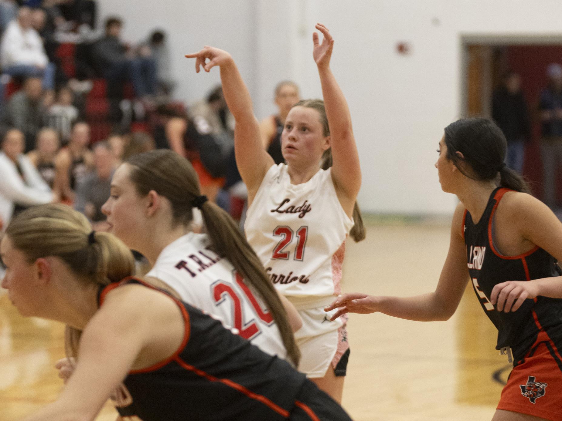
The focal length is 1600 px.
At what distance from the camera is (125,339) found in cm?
313

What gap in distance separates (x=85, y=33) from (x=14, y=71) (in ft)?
14.4

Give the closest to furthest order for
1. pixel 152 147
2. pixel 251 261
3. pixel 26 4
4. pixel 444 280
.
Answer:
pixel 251 261 → pixel 444 280 → pixel 152 147 → pixel 26 4

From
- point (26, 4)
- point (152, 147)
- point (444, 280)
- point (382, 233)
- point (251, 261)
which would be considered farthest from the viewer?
point (26, 4)

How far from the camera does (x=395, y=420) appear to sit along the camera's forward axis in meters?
8.05

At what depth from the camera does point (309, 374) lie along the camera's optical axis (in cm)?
564

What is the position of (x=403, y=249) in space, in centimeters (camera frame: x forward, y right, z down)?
(1997, 154, 49)

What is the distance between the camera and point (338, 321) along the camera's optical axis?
5.89 m

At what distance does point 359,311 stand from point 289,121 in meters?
1.15

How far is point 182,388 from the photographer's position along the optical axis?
339cm

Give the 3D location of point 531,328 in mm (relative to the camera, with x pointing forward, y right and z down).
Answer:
(4858, 762, 360)

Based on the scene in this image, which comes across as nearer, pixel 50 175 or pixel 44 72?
pixel 50 175

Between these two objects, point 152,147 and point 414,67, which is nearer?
point 152,147

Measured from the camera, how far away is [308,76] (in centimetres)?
2667

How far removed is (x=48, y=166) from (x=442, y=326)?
26.0 ft

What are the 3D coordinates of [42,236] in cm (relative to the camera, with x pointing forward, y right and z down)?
(347, -52, 6)

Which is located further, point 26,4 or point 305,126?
point 26,4

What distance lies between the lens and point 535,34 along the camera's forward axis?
2471 cm

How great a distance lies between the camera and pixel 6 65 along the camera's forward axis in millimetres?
24428

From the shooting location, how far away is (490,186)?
498cm

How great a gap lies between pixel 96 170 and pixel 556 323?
12691 mm

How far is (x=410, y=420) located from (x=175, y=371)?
4806mm

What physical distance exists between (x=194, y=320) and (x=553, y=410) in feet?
5.51
